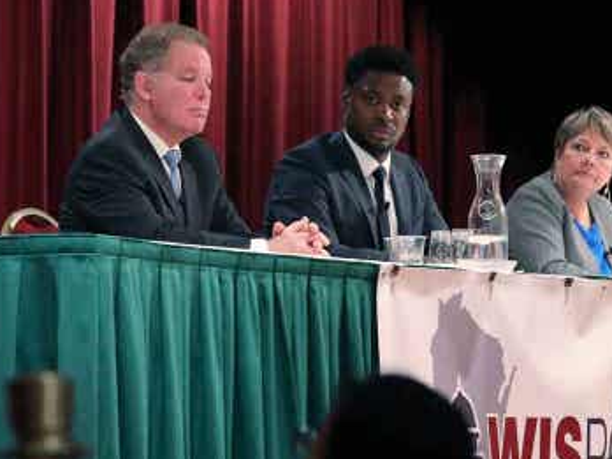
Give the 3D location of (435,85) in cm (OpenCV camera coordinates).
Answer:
(60, -67, 1480)

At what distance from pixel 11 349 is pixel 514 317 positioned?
81.2 inches

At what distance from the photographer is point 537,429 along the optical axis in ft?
23.9

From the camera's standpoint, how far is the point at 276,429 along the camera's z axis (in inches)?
249

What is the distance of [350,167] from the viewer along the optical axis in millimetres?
9257

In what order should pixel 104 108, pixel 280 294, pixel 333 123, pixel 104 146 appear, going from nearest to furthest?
pixel 280 294 < pixel 104 146 < pixel 104 108 < pixel 333 123

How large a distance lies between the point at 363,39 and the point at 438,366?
724 cm

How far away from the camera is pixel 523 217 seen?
9.54 metres

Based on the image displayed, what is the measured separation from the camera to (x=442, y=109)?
1488 cm

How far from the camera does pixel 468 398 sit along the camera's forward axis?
6994 millimetres

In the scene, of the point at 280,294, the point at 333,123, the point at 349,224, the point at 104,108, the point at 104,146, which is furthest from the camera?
the point at 333,123

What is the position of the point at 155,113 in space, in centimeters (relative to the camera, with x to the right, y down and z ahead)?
(-38, -30, 805)

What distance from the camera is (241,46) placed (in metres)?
12.9

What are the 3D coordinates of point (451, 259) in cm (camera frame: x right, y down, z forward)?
(35, 7, 765)

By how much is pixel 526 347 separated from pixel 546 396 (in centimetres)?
13

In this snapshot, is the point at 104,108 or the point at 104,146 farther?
the point at 104,108

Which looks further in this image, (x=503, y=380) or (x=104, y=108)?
(x=104, y=108)

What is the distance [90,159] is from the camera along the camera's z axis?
7.71 metres

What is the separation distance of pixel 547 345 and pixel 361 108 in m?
2.04

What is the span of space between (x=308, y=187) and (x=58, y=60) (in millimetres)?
2562

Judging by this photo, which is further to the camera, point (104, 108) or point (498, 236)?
point (104, 108)

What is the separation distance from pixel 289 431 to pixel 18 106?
485cm

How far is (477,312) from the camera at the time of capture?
7124 mm
